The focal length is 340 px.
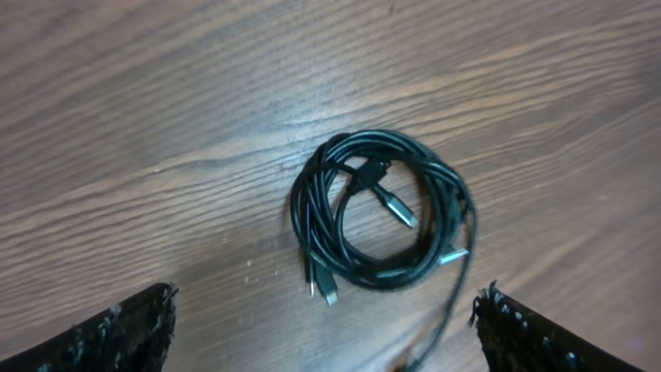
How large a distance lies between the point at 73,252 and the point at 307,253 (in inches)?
5.86

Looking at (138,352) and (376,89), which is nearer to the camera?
(138,352)

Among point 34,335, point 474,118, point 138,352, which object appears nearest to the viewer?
point 138,352

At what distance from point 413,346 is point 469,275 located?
0.07 m

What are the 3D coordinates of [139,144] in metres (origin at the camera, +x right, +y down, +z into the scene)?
(-0.128, -0.029, 0.224)

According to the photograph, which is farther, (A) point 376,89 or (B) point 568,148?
(B) point 568,148

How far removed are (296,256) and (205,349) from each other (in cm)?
8.4

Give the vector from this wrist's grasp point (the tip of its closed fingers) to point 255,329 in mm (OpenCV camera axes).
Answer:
(-50, 62, 130)

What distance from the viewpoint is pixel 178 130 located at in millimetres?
228

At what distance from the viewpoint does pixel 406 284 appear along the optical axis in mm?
229

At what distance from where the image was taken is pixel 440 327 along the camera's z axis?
0.804 ft

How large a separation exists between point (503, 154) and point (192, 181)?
0.768 ft

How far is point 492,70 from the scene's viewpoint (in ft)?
0.88

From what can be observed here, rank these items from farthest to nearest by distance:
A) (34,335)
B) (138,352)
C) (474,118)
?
(474,118), (34,335), (138,352)

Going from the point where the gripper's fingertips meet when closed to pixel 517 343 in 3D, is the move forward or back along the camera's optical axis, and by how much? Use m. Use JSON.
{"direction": "back", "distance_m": 0.018}

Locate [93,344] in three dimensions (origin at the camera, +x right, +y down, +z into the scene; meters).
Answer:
(-0.046, 0.030, 0.064)

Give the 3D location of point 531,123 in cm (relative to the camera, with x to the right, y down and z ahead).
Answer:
(16.2, -5.1, 27.0)

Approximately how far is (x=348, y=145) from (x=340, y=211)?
0.05m

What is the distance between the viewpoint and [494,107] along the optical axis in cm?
26.7

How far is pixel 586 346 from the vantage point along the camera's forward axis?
6.3 centimetres

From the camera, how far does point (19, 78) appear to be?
0.22 m

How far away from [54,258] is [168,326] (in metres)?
0.17

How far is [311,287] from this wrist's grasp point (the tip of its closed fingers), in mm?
142

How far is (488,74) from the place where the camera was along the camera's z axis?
0.27m

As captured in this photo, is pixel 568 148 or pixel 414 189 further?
pixel 568 148

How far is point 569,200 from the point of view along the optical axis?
27.0 cm

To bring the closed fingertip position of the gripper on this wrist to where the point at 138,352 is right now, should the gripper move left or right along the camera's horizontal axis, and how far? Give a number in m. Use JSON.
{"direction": "left", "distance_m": 0.046}
